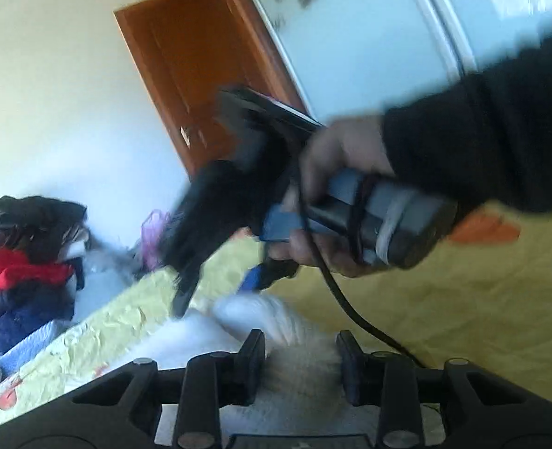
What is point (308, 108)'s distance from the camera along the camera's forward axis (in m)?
1.400

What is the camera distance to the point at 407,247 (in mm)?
158

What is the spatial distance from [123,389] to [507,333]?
219 millimetres

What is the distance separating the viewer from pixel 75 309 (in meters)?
1.550

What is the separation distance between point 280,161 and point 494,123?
0.127 m

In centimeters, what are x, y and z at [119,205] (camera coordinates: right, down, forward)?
(-104.7, -14.4, 216.2)

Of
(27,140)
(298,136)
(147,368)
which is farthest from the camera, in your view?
(27,140)

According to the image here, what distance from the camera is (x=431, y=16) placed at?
679mm

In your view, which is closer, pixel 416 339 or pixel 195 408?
pixel 195 408

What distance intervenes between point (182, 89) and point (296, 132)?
235.1 cm

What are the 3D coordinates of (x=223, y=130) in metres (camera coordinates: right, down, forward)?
(-0.376, -0.670, 2.402)

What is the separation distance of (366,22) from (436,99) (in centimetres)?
93.6

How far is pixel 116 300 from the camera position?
2.253 feet

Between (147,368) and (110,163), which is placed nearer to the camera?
(147,368)

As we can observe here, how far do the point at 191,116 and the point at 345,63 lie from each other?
148.4cm

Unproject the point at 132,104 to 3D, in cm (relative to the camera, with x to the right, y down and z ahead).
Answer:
(-98.9, -83.5, 216.3)

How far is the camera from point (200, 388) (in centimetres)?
7.9

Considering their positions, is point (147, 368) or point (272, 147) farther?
point (272, 147)

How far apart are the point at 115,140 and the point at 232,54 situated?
1055 mm

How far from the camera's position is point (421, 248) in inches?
6.29

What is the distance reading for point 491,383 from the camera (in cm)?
7.1

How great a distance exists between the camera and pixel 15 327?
122.0cm

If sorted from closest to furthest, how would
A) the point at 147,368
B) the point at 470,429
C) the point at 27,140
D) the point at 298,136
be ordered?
1. the point at 470,429
2. the point at 147,368
3. the point at 298,136
4. the point at 27,140
